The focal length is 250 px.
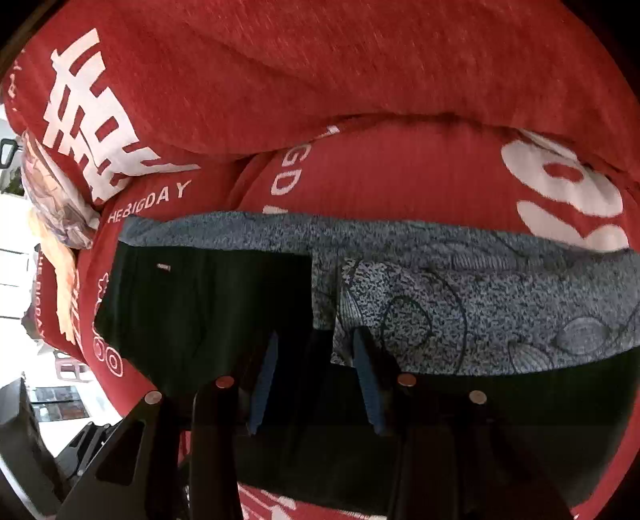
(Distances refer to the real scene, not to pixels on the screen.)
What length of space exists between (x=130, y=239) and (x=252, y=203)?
7.35 inches

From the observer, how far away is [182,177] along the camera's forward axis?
0.298 meters

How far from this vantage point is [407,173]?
16.7 cm

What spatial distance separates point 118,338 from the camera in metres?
0.242

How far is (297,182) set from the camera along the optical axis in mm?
212

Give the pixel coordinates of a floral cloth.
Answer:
(56, 200)

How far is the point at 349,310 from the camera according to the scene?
0.115 m

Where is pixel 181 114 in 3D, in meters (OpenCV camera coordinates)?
(-0.127, -0.152, 0.174)

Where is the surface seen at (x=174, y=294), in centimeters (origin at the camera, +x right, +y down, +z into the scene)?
(-14.4, 2.1, 22.3)

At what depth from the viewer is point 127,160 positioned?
9.18 inches

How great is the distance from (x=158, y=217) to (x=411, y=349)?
0.353 meters

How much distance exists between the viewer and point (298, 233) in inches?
5.95

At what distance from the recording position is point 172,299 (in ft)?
0.732

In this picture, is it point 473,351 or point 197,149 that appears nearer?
point 473,351

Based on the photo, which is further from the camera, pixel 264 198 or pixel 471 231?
pixel 264 198

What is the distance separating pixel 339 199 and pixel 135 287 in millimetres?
262

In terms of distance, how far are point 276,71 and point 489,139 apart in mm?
175

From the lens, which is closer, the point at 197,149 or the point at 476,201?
the point at 476,201
